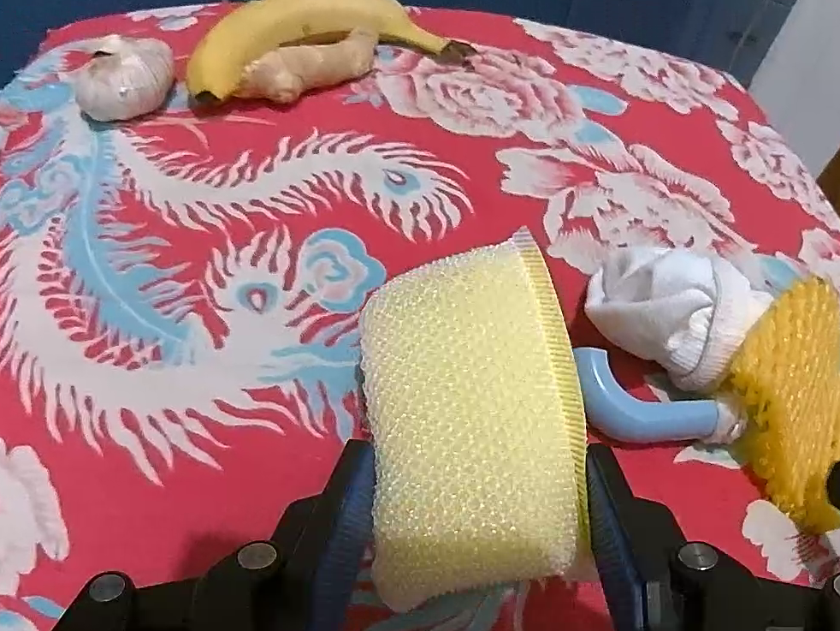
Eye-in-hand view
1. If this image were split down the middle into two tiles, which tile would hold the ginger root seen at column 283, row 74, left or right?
left
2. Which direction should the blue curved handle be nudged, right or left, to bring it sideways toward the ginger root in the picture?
left
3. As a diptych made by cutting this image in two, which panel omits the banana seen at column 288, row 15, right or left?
right
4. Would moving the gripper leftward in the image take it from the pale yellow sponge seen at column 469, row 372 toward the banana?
yes
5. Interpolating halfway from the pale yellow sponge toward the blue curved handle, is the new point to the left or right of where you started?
right
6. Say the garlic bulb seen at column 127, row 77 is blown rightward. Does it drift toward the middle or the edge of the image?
the middle
